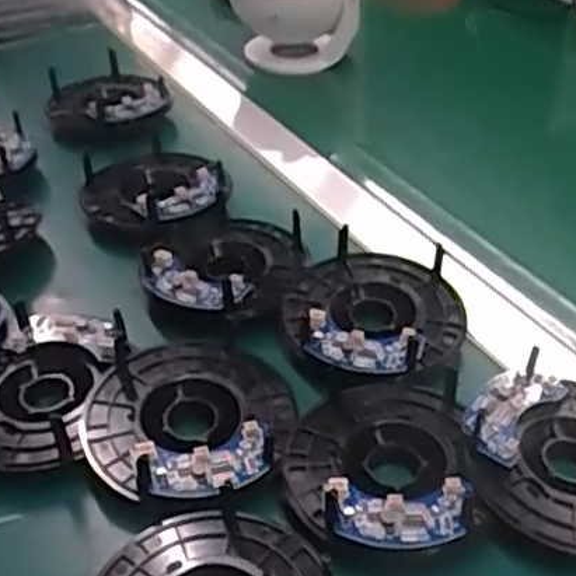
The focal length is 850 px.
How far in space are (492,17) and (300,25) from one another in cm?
39.8

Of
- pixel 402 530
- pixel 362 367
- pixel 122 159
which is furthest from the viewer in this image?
pixel 122 159

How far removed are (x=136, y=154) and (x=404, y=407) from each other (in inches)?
13.03

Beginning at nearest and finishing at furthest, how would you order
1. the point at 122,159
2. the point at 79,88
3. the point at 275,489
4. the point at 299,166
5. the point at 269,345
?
the point at 275,489
the point at 269,345
the point at 122,159
the point at 79,88
the point at 299,166

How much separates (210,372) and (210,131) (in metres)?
0.333

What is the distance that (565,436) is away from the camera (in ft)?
1.313

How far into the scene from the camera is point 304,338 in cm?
46.6

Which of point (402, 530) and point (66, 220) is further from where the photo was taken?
point (66, 220)

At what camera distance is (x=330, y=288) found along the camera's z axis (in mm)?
497

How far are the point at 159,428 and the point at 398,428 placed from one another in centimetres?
11.7

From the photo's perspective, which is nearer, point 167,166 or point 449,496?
point 449,496

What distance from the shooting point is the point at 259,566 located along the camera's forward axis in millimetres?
349

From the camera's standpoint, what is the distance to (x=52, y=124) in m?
0.726

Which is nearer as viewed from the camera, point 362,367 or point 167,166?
point 362,367

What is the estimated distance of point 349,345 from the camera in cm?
44.5

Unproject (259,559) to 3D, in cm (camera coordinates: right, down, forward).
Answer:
(-1.2, 11.4, 35.3)

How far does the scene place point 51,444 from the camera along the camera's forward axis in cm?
41.1

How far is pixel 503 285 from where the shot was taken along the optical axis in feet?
1.712

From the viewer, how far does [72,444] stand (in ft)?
1.348

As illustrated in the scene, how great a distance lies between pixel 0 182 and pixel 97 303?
0.138 m

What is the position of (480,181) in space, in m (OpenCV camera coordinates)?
(0.316, -0.175, 1.398)

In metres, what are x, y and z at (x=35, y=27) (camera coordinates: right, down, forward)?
(-0.259, -0.268, 0.892)

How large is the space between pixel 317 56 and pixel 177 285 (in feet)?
1.374
